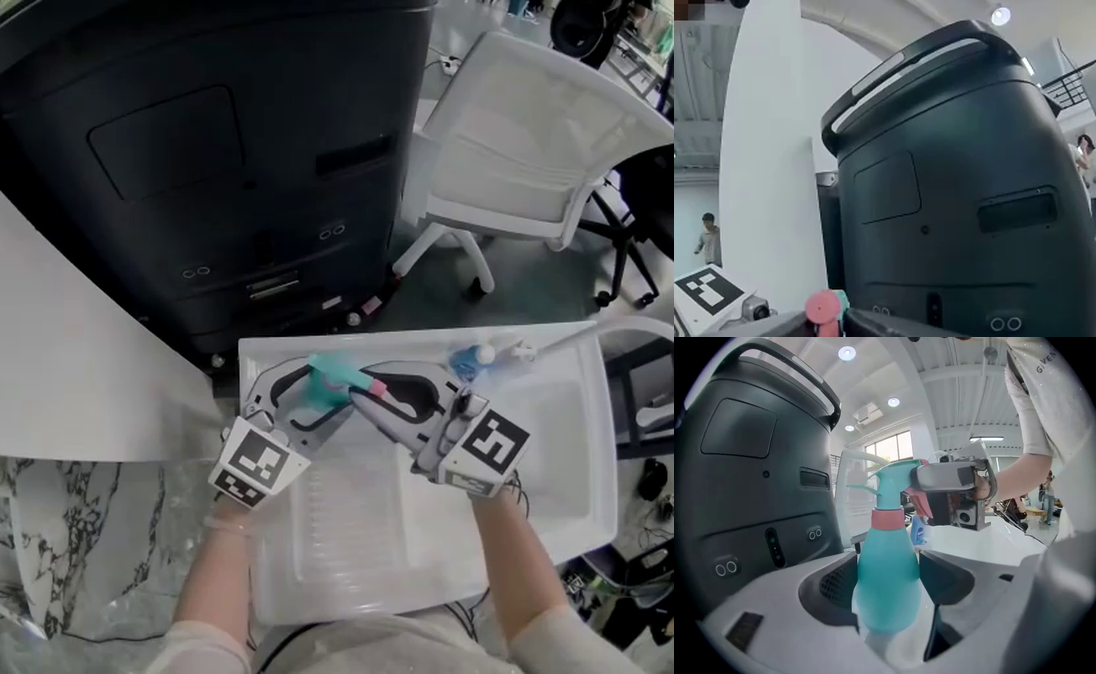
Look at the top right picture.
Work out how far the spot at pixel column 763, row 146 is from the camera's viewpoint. 41.8cm
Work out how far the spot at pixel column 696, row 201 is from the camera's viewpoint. 254.2cm
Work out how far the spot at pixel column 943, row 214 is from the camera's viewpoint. 32.0cm
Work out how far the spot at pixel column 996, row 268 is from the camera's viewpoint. 25.7cm
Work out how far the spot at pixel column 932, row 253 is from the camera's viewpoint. 31.2cm
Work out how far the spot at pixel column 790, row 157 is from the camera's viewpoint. 45.6cm
